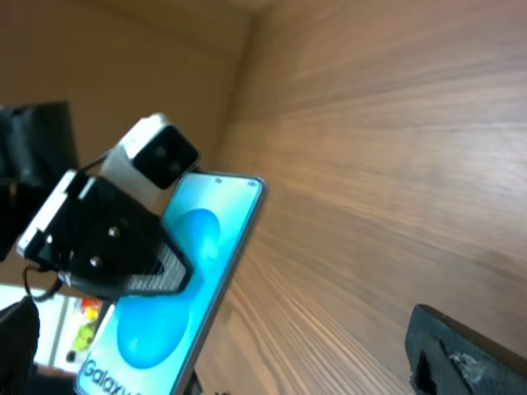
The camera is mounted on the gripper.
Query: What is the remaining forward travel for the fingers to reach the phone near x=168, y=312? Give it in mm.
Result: 83 mm
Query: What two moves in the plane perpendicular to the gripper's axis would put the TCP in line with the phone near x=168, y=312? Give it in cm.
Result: left by 2.9 cm, then down by 7.6 cm
